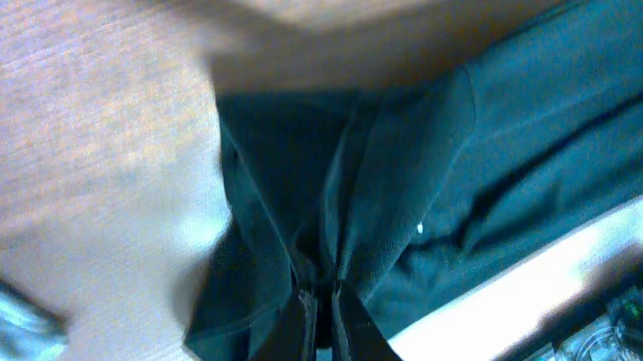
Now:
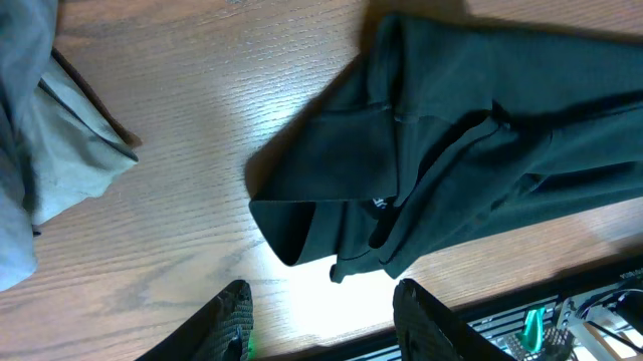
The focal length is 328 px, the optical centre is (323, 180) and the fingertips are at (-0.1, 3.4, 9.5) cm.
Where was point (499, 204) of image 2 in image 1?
[433, 280]
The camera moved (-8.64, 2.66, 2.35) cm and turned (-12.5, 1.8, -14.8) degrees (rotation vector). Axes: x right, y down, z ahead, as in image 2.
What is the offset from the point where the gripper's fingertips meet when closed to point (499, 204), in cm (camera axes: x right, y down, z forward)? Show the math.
Same point in image 1: (433, 280)
Lens distortion: small
Without the rotation = (433, 280) rotated by (12.5, -1.8, 14.8) degrees = (398, 227)
Disparity in x = 398 - 499 = -101 px
Pixels from centre = 398 - 323 = 75 px
Depth = (focal length · move right - pixels from centre · move ahead) / disparity = (328 · (-8.64) - 75 · 2.35) / (-101) = (-2833.92 - 176.25) / (-101) = -3010.17 / (-101) = 29.8 cm
Right of the camera ≈ 16.2 cm
Down from the camera ≈ 2.1 cm
From the fingertips = (right, down, depth) - fingertips = (16.2, 2.1, 29.8) - (-0.1, 3.4, 9.5) = (16.3, -1.3, 20.3) cm
Between the fingers? no
